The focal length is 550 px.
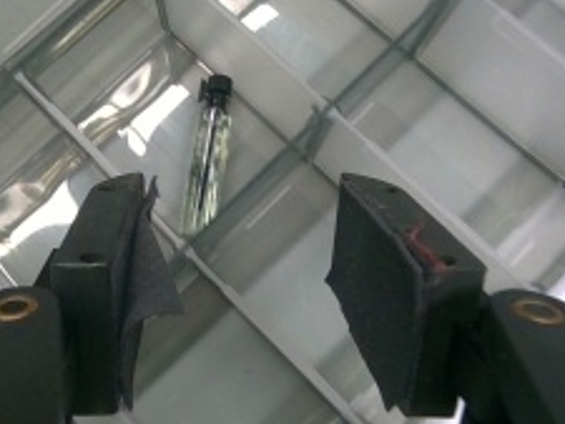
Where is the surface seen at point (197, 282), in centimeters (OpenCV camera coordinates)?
(-2.6, 2.1, 16.5)

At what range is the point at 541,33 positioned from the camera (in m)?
0.190

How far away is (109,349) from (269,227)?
0.099 m

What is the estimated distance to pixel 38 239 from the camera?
163 millimetres

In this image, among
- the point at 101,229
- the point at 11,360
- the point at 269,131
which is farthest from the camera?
the point at 269,131

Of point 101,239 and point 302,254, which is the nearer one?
point 101,239

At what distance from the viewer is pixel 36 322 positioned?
66 millimetres

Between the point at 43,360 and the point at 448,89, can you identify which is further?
the point at 448,89

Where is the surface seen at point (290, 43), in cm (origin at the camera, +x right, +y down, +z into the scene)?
(0.2, -5.6, 18.2)

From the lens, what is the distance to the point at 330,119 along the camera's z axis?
0.452 ft

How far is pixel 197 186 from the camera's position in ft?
0.553

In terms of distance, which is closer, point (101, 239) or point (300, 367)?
point (101, 239)

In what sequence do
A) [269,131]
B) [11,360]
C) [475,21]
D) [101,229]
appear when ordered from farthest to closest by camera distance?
[269,131]
[475,21]
[101,229]
[11,360]

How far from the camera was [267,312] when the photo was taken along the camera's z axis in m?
0.167

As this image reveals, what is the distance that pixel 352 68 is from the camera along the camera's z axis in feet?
0.598

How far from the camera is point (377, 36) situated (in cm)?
18.5

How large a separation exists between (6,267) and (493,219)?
0.496 feet

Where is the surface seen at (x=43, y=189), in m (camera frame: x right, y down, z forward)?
(-0.077, -0.007, 0.165)

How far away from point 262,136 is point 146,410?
91 mm

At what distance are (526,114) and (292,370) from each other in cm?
9.9

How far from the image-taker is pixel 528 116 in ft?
0.551

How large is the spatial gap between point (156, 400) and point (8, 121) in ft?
0.331

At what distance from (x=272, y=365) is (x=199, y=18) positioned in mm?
103
